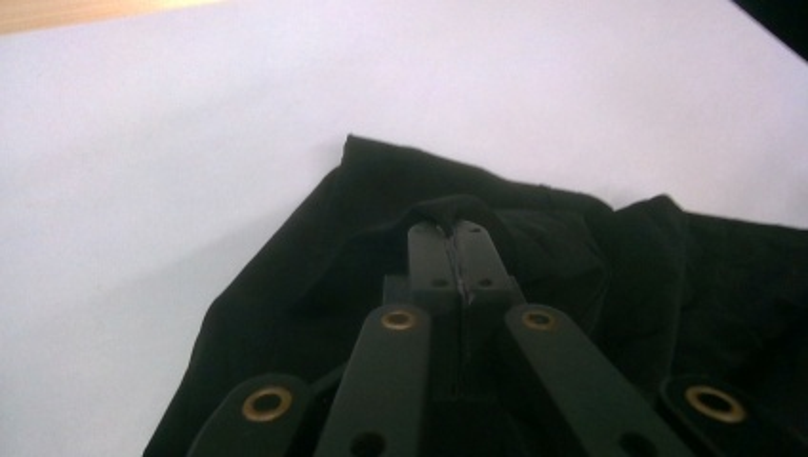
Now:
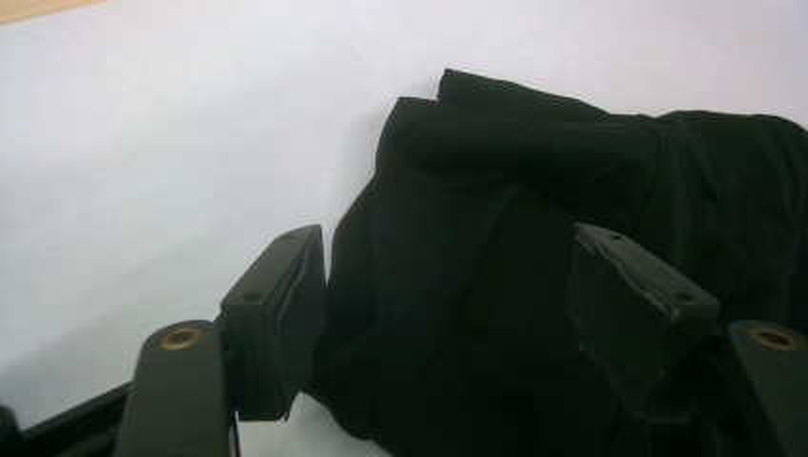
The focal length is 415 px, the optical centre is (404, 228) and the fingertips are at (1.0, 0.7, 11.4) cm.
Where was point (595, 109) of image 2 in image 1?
[495, 177]
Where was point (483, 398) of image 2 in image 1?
out of view
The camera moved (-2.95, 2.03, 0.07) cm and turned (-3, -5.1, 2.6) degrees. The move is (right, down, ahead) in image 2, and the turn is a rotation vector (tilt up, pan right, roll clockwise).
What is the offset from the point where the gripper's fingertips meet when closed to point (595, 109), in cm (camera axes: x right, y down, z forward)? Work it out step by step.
In image 1: (495, 177)
Lens distortion: small
Without the rotation = (495, 177) rotated by (3, 5.1, -2.6) degrees = (533, 148)
Shift in x = 533 − 595 = -62 px
Pixels from centre = 533 − 404 = 129 px
Depth = (focal length × move right − pixels from centre × move ahead) / shift = (415 × (-2.95) − 129 × 0.07) / (-62) = (-1224.25 − 9.03) / (-62) = -1233.28 / (-62) = 19.9 cm
Right of the camera ≈ 9.2 cm
Down from the camera ≈ -5.8 cm
Offset = (right, down, depth) − fingertips = (9.2, -5.8, 19.9) − (1.0, 0.7, 11.4) = (8.2, -6.5, 8.5) cm
Between the fingers? no
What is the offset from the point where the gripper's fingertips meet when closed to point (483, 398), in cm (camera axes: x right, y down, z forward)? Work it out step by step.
In image 1: out of view, so can't triangulate
Estimated depth ≈ 13.0 cm
Right of the camera = (x − centre x) × depth / focal length = (483 − 404) × 13.0 / 415 = 2.5 cm
Down from the camera = (y − centre y) × depth / focal length = (398 − 228) × 13.0 / 415 = 5.3 cm
Offset = (right, down, depth) − fingertips = (2.5, 5.3, 13.0) − (1.0, 0.7, 11.4) = (1.5, 4.6, 1.6) cm
Between the fingers? no
